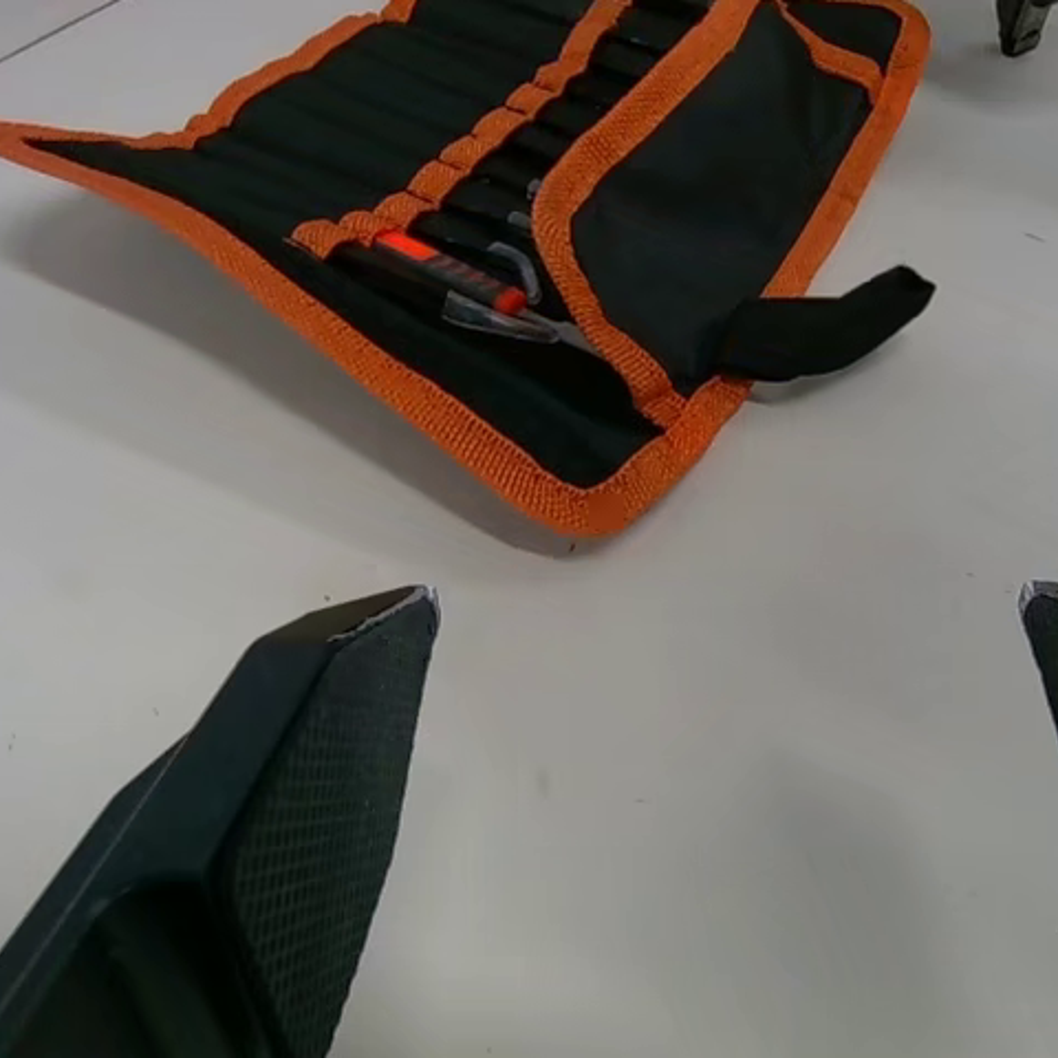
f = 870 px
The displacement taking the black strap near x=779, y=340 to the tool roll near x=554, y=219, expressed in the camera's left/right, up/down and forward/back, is 0.049 meters left, 0.029 meters up and 0.008 meters forward.
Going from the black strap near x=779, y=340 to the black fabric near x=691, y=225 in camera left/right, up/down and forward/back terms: 0.018 meters left, 0.032 meters up and 0.021 meters forward.
